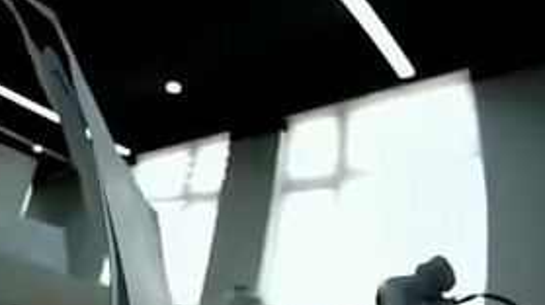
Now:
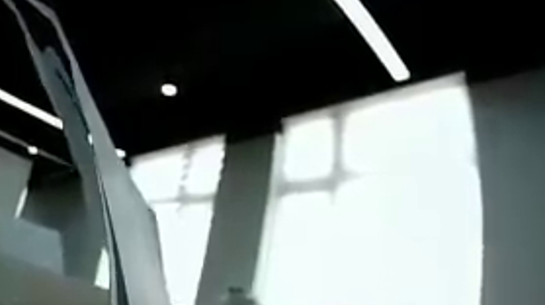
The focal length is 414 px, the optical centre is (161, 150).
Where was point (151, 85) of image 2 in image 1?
[153, 83]
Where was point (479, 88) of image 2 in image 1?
[483, 86]
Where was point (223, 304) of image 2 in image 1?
[228, 302]
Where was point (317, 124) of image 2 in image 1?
[321, 122]
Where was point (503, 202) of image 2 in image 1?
[507, 199]
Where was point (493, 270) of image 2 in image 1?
[497, 268]
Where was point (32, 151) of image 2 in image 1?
[37, 149]
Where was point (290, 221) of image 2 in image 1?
[294, 220]
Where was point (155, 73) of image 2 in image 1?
[156, 72]
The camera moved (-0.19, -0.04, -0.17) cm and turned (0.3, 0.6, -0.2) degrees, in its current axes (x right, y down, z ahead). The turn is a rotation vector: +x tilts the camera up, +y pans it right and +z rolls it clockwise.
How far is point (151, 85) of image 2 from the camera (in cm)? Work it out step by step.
Match in image 1: (153, 83)
Lens distortion: small
Corrected for the turn = (153, 83) rotated by (-0.3, -0.6, 0.2) degrees = (149, 85)
Shift in x = 149 - 151 = -2 px, too small to triangulate
Depth by eye ≈ 409.9 cm
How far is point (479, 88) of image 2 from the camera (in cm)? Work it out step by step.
Match in image 1: (483, 86)
Lens distortion: too large to triangulate
Depth by eye ≈ 216.1 cm
